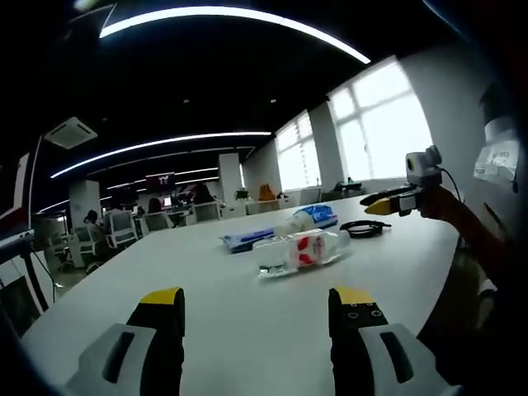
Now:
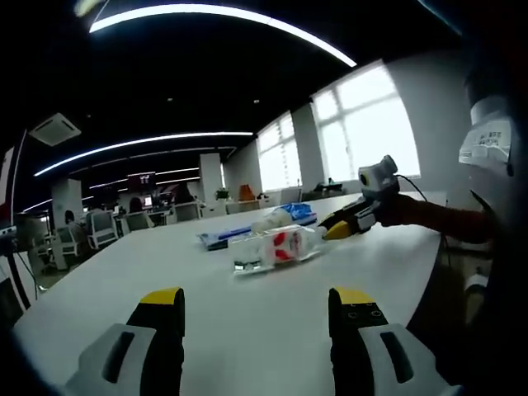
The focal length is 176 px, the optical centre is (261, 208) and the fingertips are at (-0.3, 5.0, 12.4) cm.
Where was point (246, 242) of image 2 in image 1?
[271, 247]
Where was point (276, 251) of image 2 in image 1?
[300, 255]
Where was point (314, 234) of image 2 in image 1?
[337, 238]
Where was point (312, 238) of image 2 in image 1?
[334, 243]
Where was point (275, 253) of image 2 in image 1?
[299, 257]
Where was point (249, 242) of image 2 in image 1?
[274, 246]
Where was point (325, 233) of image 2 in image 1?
[347, 237]
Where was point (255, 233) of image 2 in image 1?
[280, 238]
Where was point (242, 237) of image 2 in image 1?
[268, 241]
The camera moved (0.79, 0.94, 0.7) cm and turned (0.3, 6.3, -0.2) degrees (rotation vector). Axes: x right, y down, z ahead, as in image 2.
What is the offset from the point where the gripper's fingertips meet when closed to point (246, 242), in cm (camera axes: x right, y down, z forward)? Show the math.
Match in image 1: (271, 247)
Lens distortion: small
Corrected for the turn = (271, 247) rotated by (-0.3, -6.3, 0.2) degrees = (251, 248)
Disparity in y = 248 - 242 = 6 px, too small to triangulate
Estimated depth ≈ 26.5 cm
Right of the camera = (x - centre x) × depth / focal length = (246 - 261) × 26.5 / 176 = -2.3 cm
Down from the camera = (y - centre y) × depth / focal length = (242 - 208) × 26.5 / 176 = 5.1 cm
Offset = (right, down, depth) - fingertips = (-2.3, 5.1, 26.5) - (-0.3, 5.0, 12.4) = (-2.0, 0.1, 14.1) cm
Between the fingers? no
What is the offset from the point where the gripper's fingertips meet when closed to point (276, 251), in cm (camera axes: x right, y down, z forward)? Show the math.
Match in image 1: (300, 255)
Lens distortion: small
Corrected for the turn = (300, 255) rotated by (-0.3, -6.3, 0.2) degrees = (280, 255)
Disparity in x = 280 - 276 = 4 px, too small to triangulate
Estimated depth ≈ 26.7 cm
Right of the camera = (x - centre x) × depth / focal length = (276 - 261) × 26.7 / 176 = 2.3 cm
Down from the camera = (y - centre y) × depth / focal length = (251 - 208) × 26.7 / 176 = 6.5 cm
Offset = (right, down, depth) - fingertips = (2.3, 6.5, 26.7) - (-0.3, 5.0, 12.4) = (2.6, 1.5, 14.3) cm
Between the fingers? no
